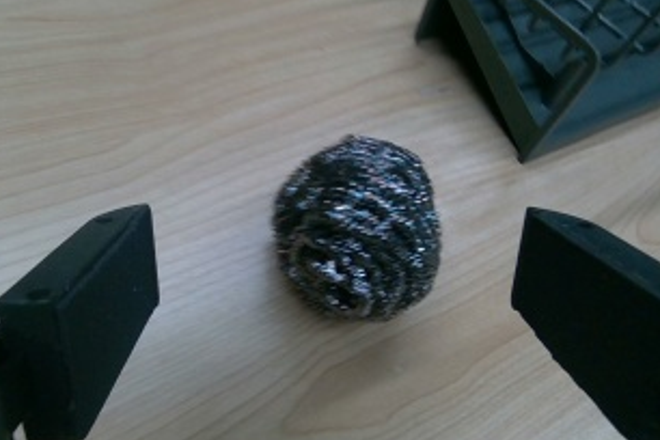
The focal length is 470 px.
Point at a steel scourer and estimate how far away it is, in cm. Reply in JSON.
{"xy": [359, 227], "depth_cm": 13.4}
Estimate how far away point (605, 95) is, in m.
0.22
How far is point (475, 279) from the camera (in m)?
0.18
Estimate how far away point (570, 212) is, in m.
0.21
